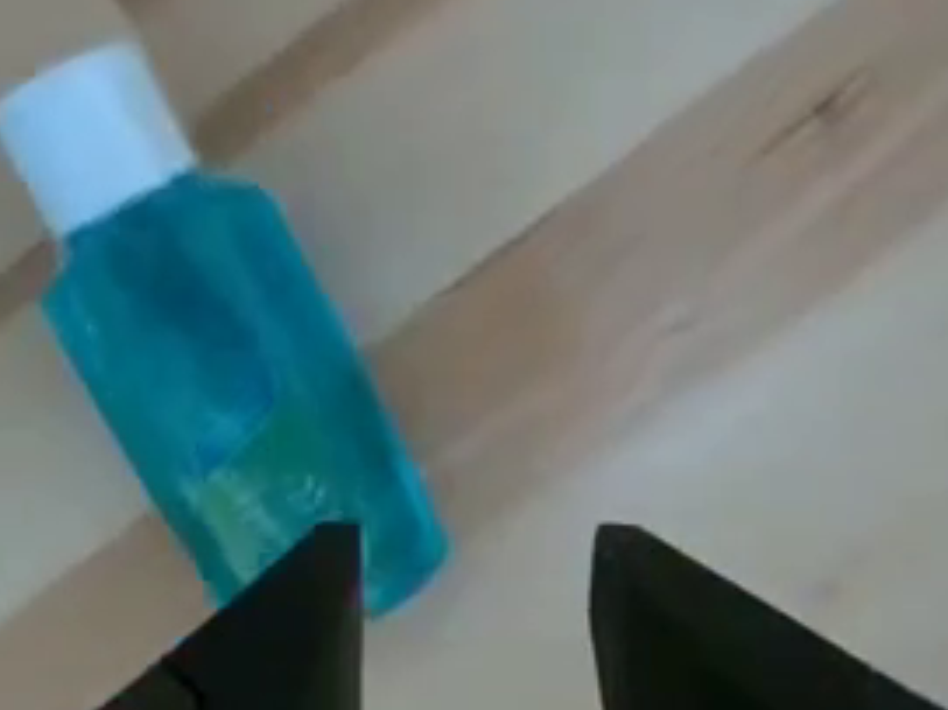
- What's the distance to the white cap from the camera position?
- 14.3 centimetres
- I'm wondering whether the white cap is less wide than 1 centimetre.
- no
